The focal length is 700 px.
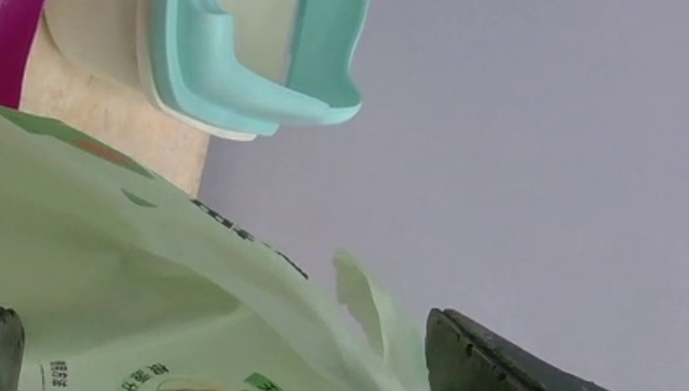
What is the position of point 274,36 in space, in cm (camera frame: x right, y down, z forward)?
(-8.5, -18.5, 82.7)

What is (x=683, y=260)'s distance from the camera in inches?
38.99

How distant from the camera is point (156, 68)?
1.336 feet

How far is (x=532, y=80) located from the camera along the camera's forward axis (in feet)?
3.311

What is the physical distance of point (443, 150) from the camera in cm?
101.4

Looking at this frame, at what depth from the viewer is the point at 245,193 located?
3.357 ft

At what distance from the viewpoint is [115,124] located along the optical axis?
604mm

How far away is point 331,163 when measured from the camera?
3.346 feet

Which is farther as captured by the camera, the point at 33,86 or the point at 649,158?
the point at 649,158

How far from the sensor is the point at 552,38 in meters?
1.009

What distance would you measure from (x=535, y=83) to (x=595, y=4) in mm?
126

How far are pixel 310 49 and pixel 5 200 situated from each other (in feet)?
2.279

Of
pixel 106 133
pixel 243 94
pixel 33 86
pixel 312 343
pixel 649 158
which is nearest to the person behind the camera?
pixel 312 343

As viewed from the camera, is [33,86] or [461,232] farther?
[461,232]

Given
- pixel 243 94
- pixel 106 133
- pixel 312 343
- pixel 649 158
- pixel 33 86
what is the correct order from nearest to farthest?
pixel 312 343 → pixel 33 86 → pixel 243 94 → pixel 106 133 → pixel 649 158

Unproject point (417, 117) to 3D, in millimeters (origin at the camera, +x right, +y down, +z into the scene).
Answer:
(95, -107, 1015)

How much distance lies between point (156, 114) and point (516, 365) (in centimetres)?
65.1

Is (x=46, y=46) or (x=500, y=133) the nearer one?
(x=46, y=46)

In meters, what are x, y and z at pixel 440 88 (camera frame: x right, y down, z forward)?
(0.125, -0.147, 1.014)

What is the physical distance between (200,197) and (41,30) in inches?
23.21

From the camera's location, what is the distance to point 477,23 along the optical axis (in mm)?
1014

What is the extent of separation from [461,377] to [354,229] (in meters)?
0.890

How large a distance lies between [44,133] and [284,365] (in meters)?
0.079
